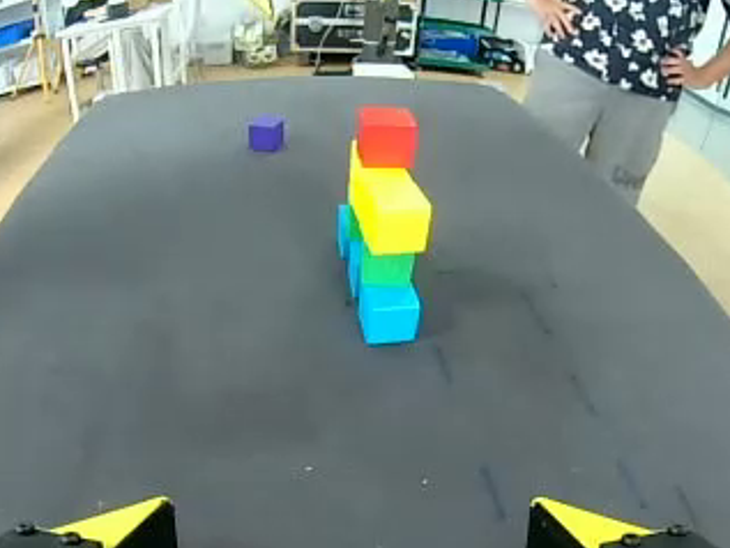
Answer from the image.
Input: Determine the distance from the surface at (505, 210) to the surface at (717, 173).
Output: 3454 millimeters
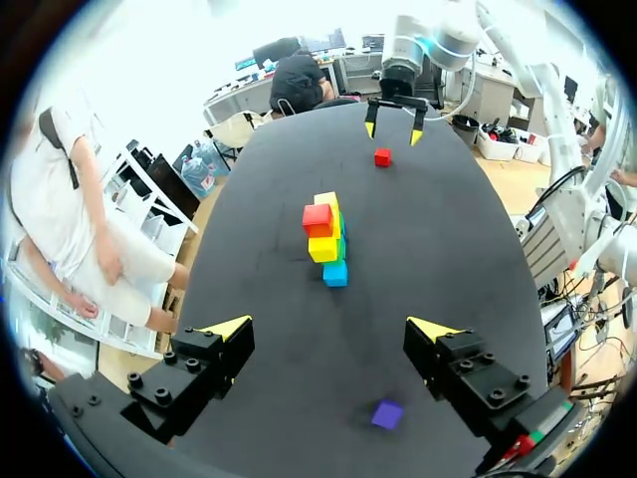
Input: Determine the distance from the surface at (175, 112) to the purple cube at (387, 414).
Output: 3069 millimeters
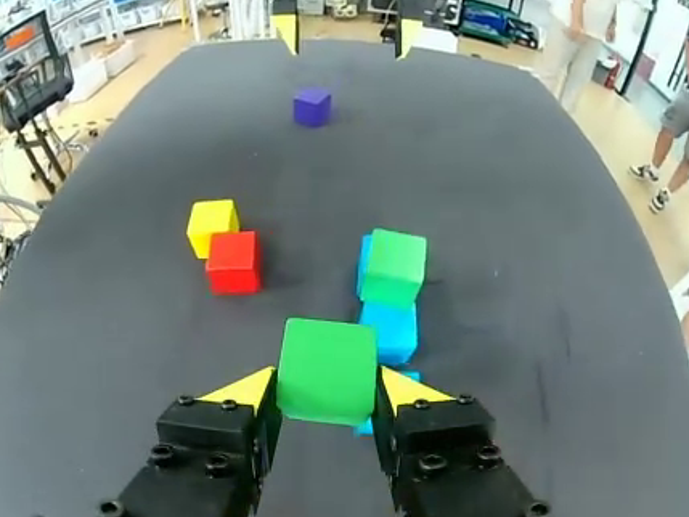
Input: Determine the distance from the green cube at (326, 365) to the surface at (63, 201).
Output: 355 millimeters
